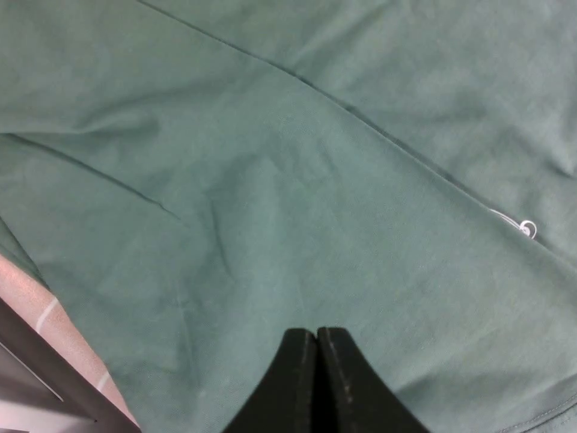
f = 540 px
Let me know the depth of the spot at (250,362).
Roughly 11.1 in.
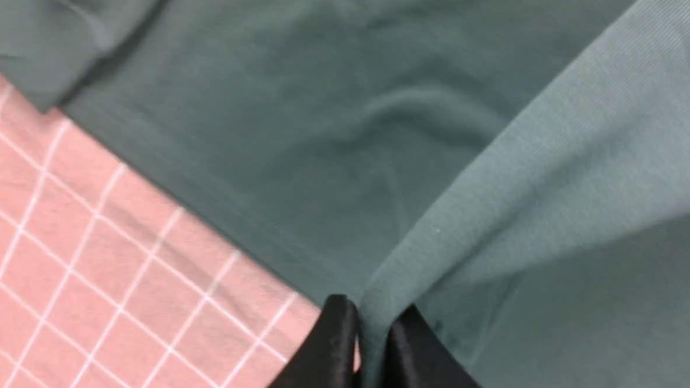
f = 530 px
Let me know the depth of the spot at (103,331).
Roughly 13.0 in.
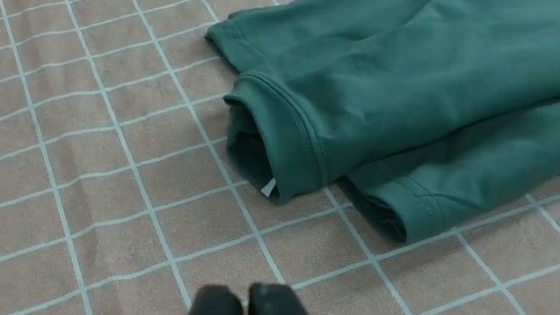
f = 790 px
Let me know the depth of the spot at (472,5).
Roughly 19.5 in.
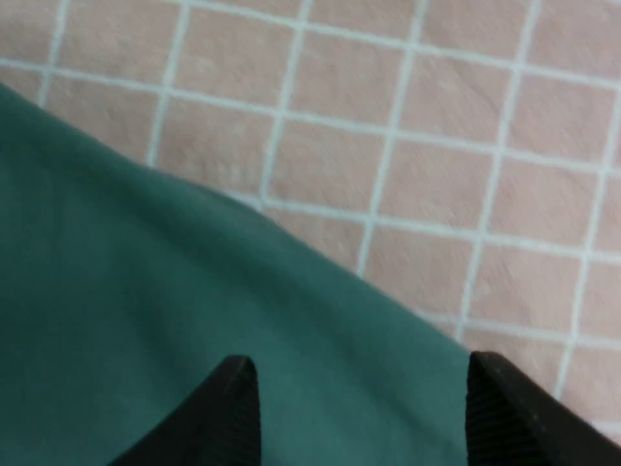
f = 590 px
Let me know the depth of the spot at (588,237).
Roughly 9.6 in.
